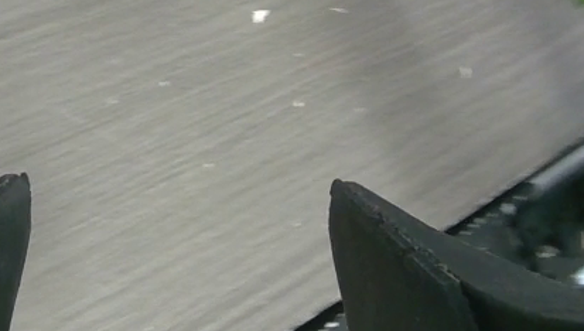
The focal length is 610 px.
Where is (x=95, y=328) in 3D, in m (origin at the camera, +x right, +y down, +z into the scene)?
(-0.107, 0.089, 0.328)

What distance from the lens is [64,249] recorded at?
31.9 centimetres

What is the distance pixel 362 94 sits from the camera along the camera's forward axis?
0.438 m

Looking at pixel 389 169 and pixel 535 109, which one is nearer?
pixel 389 169

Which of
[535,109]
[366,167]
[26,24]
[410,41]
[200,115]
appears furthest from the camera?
[535,109]

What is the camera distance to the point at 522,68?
532mm

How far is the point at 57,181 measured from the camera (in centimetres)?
31.7

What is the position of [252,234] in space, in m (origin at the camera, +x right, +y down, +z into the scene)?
(-0.026, 0.042, 0.384)

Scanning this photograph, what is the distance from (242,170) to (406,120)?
5.55 inches

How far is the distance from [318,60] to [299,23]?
0.093 ft

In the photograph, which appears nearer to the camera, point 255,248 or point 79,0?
point 79,0

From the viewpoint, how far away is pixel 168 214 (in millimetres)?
354

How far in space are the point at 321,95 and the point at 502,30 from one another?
0.632 feet

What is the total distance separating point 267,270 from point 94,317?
11.3cm

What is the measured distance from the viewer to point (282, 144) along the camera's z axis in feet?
1.309

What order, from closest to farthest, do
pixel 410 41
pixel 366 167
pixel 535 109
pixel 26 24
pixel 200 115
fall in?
pixel 26 24, pixel 200 115, pixel 366 167, pixel 410 41, pixel 535 109

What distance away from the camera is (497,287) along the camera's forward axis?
0.084m

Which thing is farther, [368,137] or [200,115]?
[368,137]

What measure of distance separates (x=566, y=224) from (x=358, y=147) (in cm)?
20.7

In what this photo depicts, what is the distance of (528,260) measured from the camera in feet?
1.691

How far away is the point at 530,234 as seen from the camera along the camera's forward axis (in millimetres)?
512

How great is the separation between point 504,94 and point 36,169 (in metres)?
0.373

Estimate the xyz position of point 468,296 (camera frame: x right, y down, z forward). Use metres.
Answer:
(0.022, 0.016, 0.083)
